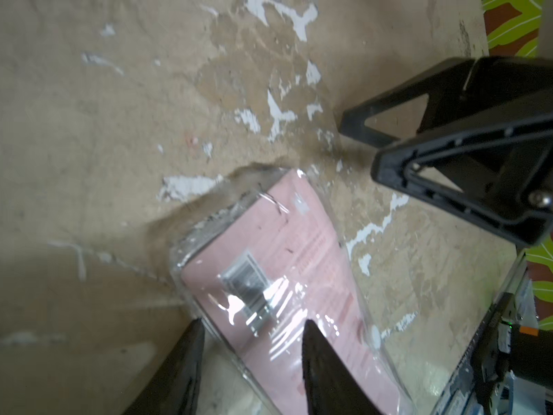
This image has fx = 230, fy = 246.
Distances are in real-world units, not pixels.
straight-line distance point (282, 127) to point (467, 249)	13 inches
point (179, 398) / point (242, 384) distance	2 inches
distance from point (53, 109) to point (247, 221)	3 inches
